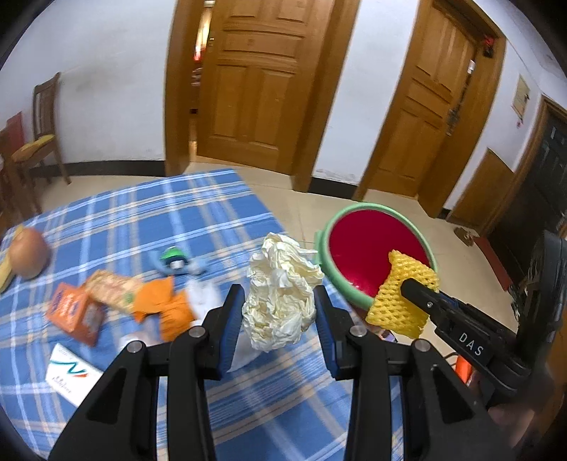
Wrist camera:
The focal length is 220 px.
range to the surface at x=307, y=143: 49.3 in
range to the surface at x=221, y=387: 6.1 in
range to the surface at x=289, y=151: 58.9 in
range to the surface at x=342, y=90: 39.7 in
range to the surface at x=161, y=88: 35.8 in
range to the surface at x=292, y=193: 57.6 in
